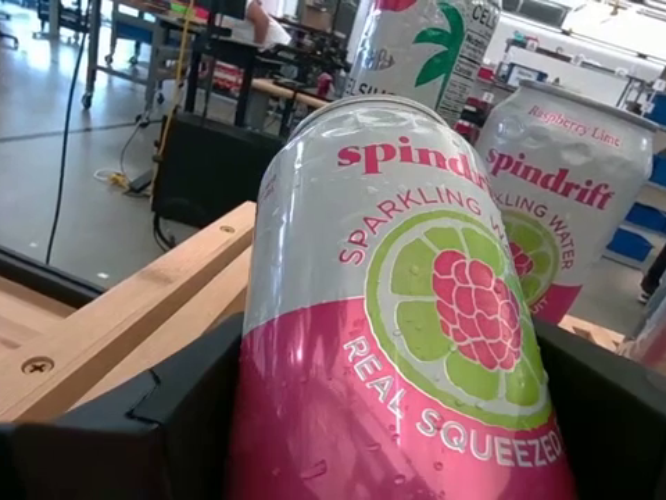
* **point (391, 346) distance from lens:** 71 mm
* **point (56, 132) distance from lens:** 3182 mm
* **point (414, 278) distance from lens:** 79 mm
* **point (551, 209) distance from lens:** 173 mm
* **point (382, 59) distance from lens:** 193 mm
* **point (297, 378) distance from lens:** 71 mm
